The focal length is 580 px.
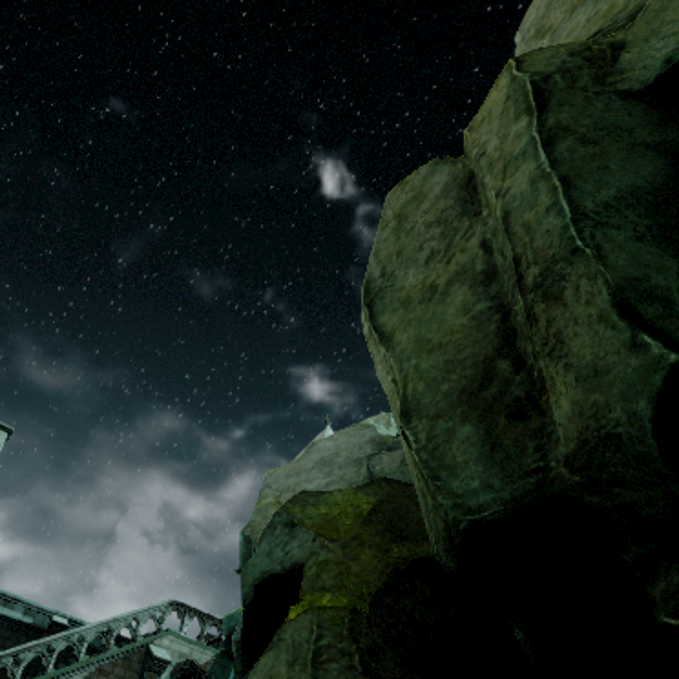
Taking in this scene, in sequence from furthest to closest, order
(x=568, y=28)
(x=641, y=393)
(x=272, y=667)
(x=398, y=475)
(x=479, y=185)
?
(x=398, y=475)
(x=568, y=28)
(x=479, y=185)
(x=272, y=667)
(x=641, y=393)

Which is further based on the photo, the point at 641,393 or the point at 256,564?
the point at 256,564

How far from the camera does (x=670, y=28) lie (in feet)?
19.9

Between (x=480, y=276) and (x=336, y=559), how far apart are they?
10.8 ft

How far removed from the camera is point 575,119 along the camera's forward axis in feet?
18.4

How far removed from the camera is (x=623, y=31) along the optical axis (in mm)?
6448

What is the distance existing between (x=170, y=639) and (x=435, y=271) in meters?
18.8

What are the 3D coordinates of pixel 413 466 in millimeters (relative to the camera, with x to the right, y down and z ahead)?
(662, 1202, 5451)

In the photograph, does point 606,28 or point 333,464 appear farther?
point 333,464

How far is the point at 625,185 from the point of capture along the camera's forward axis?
15.9ft

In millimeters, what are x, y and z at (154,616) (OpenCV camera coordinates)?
(-6861, 10317, 19684)

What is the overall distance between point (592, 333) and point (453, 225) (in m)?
3.08

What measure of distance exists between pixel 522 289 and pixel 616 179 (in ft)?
3.16

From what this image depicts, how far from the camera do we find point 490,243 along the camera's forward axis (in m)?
5.99

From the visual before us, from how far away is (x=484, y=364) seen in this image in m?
5.18

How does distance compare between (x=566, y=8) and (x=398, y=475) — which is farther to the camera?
(x=398, y=475)

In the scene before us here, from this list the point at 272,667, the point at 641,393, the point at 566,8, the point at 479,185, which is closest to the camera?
the point at 641,393

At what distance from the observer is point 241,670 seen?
709 centimetres

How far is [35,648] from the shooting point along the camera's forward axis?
16172mm

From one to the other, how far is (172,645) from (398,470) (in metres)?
13.8

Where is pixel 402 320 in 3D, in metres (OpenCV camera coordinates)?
(0.63, -0.15, 6.60)

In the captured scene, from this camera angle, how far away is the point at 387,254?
7.59 m

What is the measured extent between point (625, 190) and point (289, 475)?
1023cm
